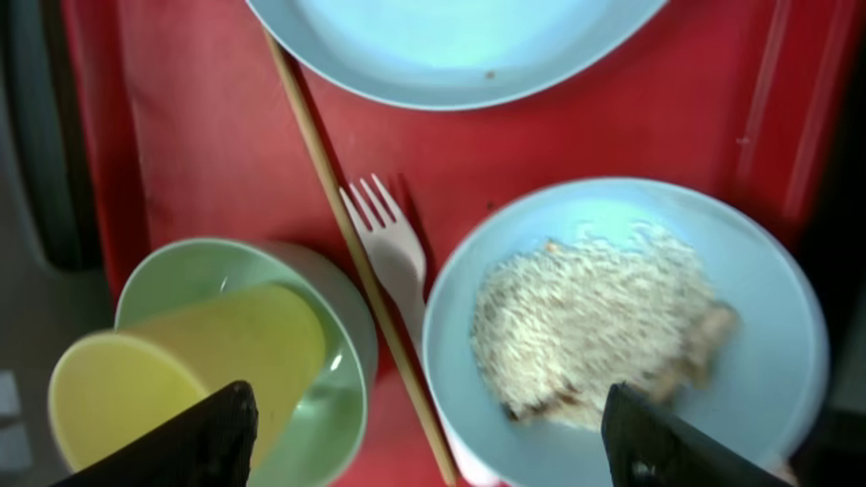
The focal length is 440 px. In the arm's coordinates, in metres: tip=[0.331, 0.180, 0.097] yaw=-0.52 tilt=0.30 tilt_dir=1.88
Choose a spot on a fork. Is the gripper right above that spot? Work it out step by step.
Fork: at (389, 238)
Spot straight below the gripper: (474, 288)
Offset right in the image: about -0.042 m
Offset up in the image: about 0.011 m
Image right, in the arm's axes = (cos(yaw), sin(yaw)) = (cos(-0.52), sin(-0.52)) = (0.868, -0.497)
Image up, in the arm's axes = (-sin(yaw), cos(yaw)) = (0.497, 0.868)
Move = offset right * image right + offset up * image up = -0.042 * (0.868, -0.497) + 0.011 * (0.497, 0.868) = (-0.031, 0.030) m
Goal = tip + move = (0.331, 0.180) + (-0.031, 0.030) = (0.300, 0.210) m
Distance to move = sqrt((-0.031)^2 + 0.030^2) = 0.043 m
Lined up (within 0.02 m)? 0.043 >= 0.02, so no
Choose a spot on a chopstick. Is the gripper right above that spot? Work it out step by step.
Chopstick: at (413, 383)
Spot straight below the gripper: (474, 288)
Offset right in the image: about -0.030 m
Offset up in the image: about -0.058 m
Image right, in the arm's axes = (cos(yaw), sin(yaw)) = (cos(-0.52), sin(-0.52)) = (0.868, -0.497)
Image up, in the arm's axes = (-sin(yaw), cos(yaw)) = (0.497, 0.868)
Move = offset right * image right + offset up * image up = -0.030 * (0.868, -0.497) + (-0.058) * (0.497, 0.868) = (-0.055, -0.035) m
Goal = tip + move = (0.331, 0.180) + (-0.055, -0.035) = (0.276, 0.145) m
Distance to move = sqrt((-0.055)^2 + (-0.035)^2) = 0.065 m
Lined up (within 0.02 m)? 0.065 >= 0.02, so no
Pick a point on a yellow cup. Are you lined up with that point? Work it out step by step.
Yellow cup: at (133, 374)
Spot straight below the gripper: (474, 288)
Offset right in the image: about -0.110 m
Offset up in the image: about -0.023 m
Image right, in the arm's axes = (cos(yaw), sin(yaw)) = (cos(-0.52), sin(-0.52)) = (0.868, -0.497)
Image up, in the arm's axes = (-sin(yaw), cos(yaw)) = (0.497, 0.868)
Move = offset right * image right + offset up * image up = -0.110 * (0.868, -0.497) + (-0.023) * (0.497, 0.868) = (-0.107, 0.035) m
Goal = tip + move = (0.331, 0.180) + (-0.107, 0.035) = (0.224, 0.215) m
Distance to move = sqrt((-0.107)^2 + 0.035^2) = 0.113 m
Lined up (within 0.02 m)? 0.113 >= 0.02, so no
